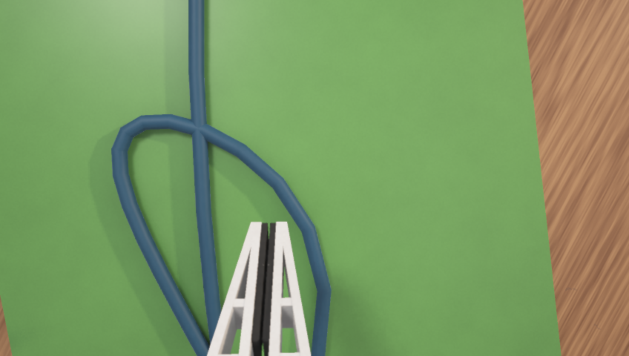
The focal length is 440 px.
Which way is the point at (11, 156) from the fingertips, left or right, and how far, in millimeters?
111 millimeters left.

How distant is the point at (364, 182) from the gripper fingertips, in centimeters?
6.6 centimeters.

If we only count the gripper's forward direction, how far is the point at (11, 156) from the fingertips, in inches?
2.2 inches.

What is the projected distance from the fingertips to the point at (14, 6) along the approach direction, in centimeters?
9.2 centimeters.

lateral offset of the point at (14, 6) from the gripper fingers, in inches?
4.2 inches left.

